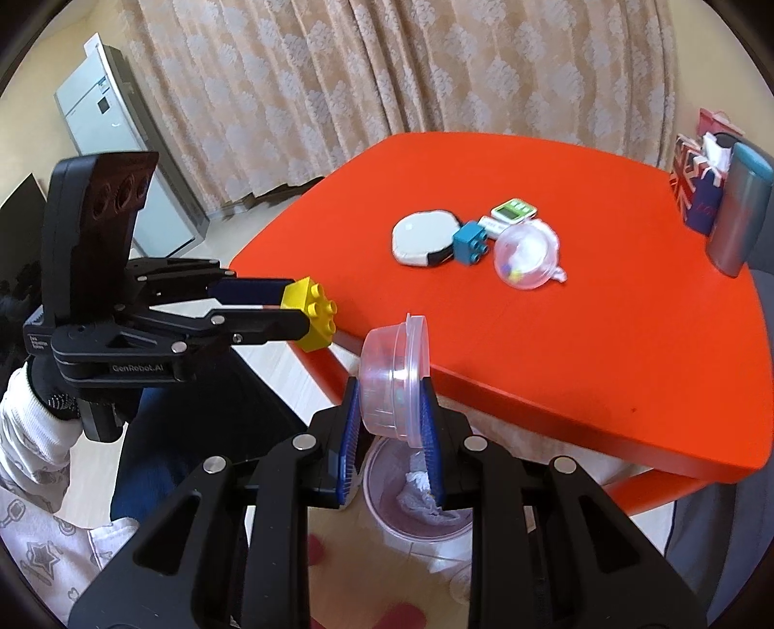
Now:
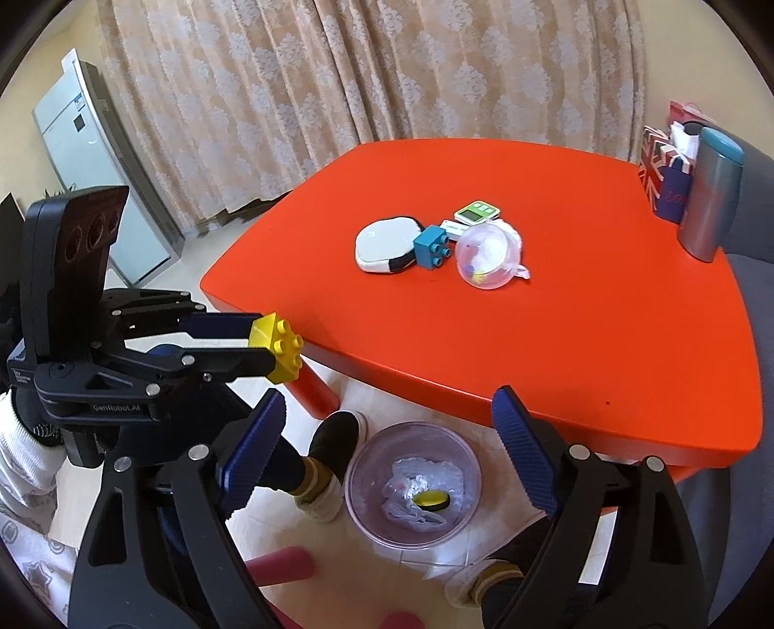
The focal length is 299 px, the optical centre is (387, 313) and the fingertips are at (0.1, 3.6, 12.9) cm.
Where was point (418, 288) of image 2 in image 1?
[455, 283]
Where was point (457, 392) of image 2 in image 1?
[491, 390]
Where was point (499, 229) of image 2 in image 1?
[537, 230]
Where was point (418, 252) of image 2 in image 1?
[456, 247]
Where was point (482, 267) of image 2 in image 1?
[520, 266]
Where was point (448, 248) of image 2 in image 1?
[486, 246]
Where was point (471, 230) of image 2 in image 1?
[510, 229]
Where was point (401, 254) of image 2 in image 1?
[439, 249]
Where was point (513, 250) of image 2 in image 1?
[551, 252]
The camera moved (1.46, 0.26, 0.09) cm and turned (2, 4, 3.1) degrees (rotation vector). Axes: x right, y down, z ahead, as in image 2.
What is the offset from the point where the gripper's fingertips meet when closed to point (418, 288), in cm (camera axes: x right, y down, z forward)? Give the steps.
In image 1: (455, 283)
Lens distortion: too large to triangulate
Depth ≈ 28.0 cm
Right of the camera = (x - centre x) × depth / focal length = (418 - 387) × 28.0 / 299 = 2.9 cm
Down from the camera = (y - centre y) × depth / focal length = (288 - 313) × 28.0 / 299 = -2.3 cm
From the fingertips = (right, down, depth) - fingertips = (2.9, -2.3, 28.0) - (0.1, 3.6, 12.9) = (2.8, -5.9, 15.1) cm
Is that point where the fingertips would close? no
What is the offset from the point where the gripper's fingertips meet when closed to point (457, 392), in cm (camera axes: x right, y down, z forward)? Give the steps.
In image 1: (491, 390)
Lens distortion: too large to triangulate
Depth ≈ 20.3 cm
Right of the camera ≈ 5.0 cm
Down from the camera ≈ 5.6 cm
From the fingertips = (right, down, depth) - fingertips = (5.0, 5.6, 20.3) - (0.1, 3.6, 12.9) = (4.9, 2.0, 7.4) cm
Is that point where the fingertips would close? no
